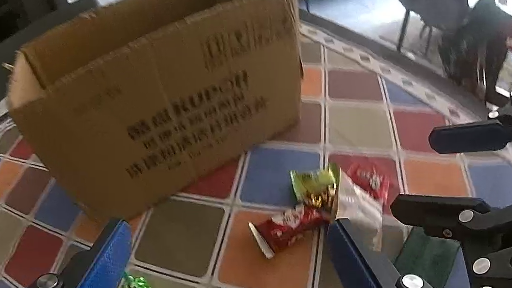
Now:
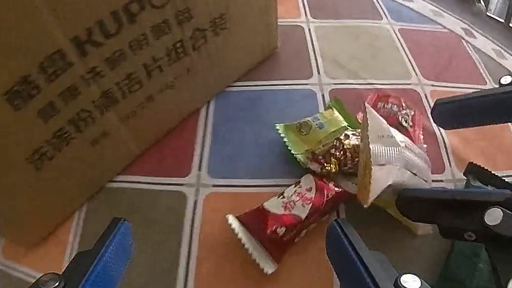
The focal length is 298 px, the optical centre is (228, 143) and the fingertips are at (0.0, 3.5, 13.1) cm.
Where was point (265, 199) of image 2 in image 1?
[273, 216]
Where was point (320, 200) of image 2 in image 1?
[305, 219]
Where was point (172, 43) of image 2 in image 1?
[229, 113]
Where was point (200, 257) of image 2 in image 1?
[227, 248]
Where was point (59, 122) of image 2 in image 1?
[154, 151]
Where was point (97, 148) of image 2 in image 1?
[172, 171]
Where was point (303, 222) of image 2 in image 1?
[293, 231]
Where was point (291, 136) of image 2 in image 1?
[297, 181]
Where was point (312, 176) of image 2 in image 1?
[303, 206]
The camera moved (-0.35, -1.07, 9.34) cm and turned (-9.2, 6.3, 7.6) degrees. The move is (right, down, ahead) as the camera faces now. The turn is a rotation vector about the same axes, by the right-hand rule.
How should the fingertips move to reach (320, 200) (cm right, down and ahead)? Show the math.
Same point in image 1: (305, 219)
Lens distortion: small
Without the rotation = (305, 219) rotated by (9.2, -6.3, -7.6) degrees = (275, 160)
Disparity in x = 275 - 320 = -45 px
Pixels from centre = 275 - 228 = 47 px
Depth = (focal length * move right - pixels from centre * move ahead) / disparity = (298 * (-0.35) - 47 * 9.34) / (-45) = (-104.3 - 438.98) / (-45) = -543.28 / (-45) = 12.1 cm
Right of the camera: about 3.9 cm
Down from the camera: about 2.4 cm
Offset = (right, down, depth) - fingertips = (3.9, 2.4, 12.1) - (0.0, 3.5, 13.1) = (3.9, -1.1, -1.0) cm
If I closed now, would that point be between the fingertips? maybe
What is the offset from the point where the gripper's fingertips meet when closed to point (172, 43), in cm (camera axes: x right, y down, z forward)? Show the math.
Same point in image 1: (229, 113)
Lens distortion: too large to triangulate
Estimated depth: about 14.4 cm
Right of the camera: about -2.9 cm
Down from the camera: about -5.1 cm
Offset = (right, down, depth) - fingertips = (-2.9, -5.1, 14.4) - (0.0, 3.5, 13.1) = (-2.9, -8.6, 1.3) cm
If I closed now, would that point be between the fingertips? no
